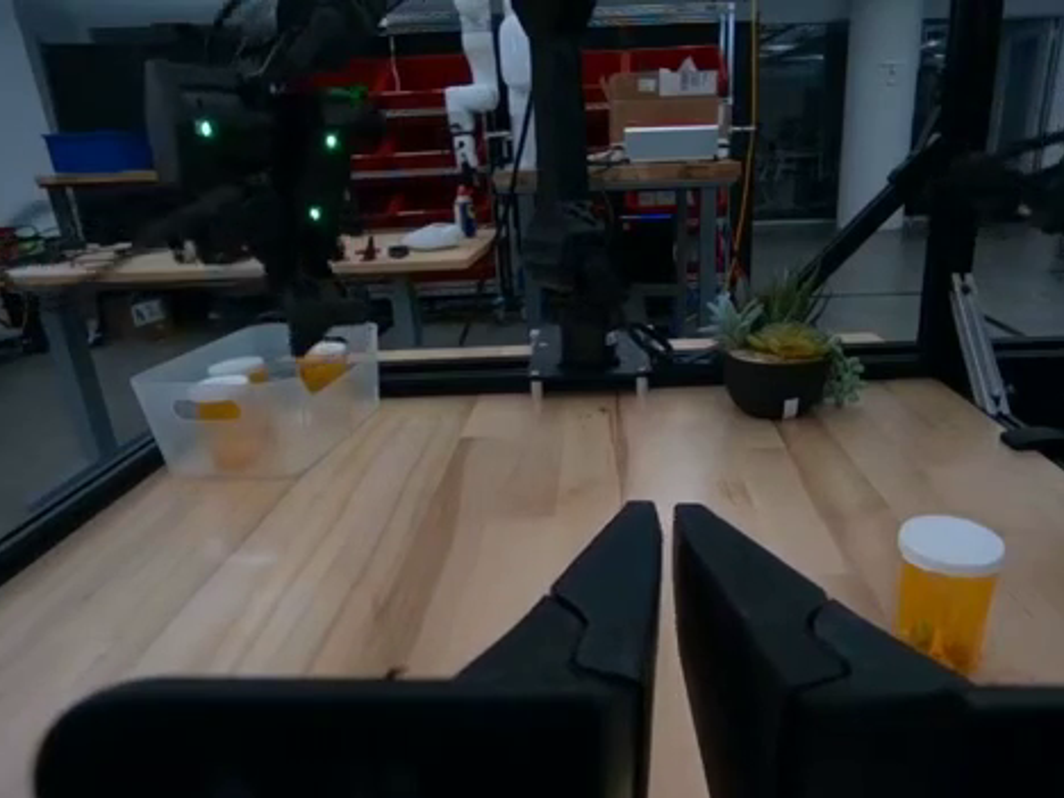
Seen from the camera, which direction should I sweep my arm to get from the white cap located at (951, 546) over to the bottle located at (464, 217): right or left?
left
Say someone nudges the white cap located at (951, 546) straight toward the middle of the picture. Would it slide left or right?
left
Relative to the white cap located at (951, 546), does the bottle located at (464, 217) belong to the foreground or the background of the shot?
the background
